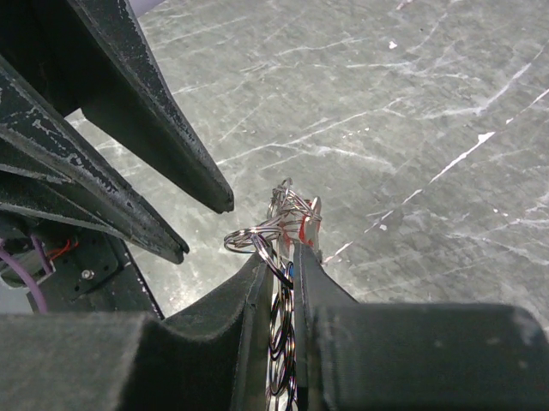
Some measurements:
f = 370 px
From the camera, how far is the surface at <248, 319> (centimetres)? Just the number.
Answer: 7.5
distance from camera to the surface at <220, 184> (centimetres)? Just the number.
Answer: 12.9
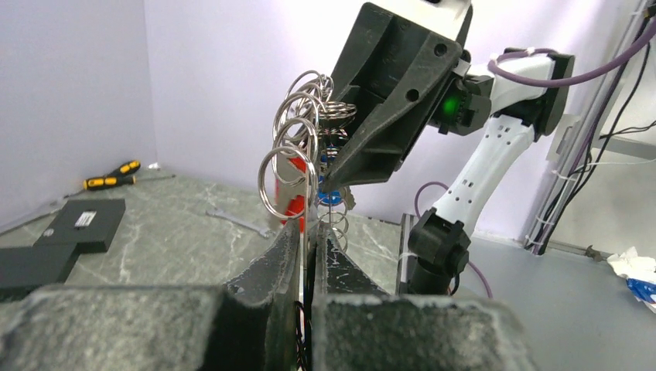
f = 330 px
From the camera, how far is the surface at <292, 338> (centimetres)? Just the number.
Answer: 6.4
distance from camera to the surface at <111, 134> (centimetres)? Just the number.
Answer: 79.3
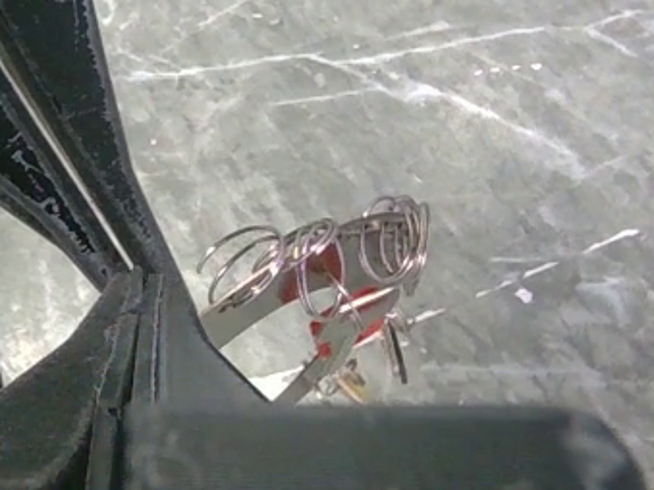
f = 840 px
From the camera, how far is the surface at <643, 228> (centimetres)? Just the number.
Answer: 42.8
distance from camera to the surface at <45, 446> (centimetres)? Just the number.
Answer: 7.1
